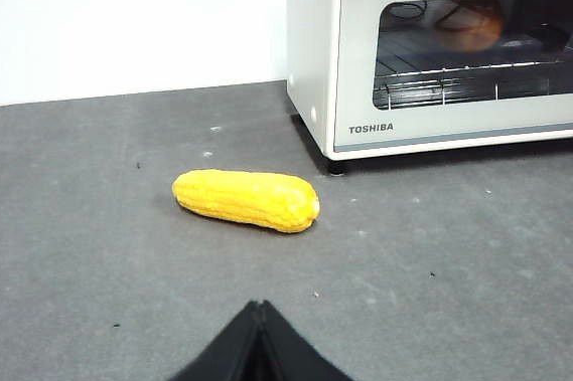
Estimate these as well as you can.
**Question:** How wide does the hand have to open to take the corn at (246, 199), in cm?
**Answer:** Around 4.2 cm.

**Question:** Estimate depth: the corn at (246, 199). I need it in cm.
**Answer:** Around 36.4 cm.

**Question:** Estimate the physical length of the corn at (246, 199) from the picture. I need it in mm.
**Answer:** Around 132 mm.

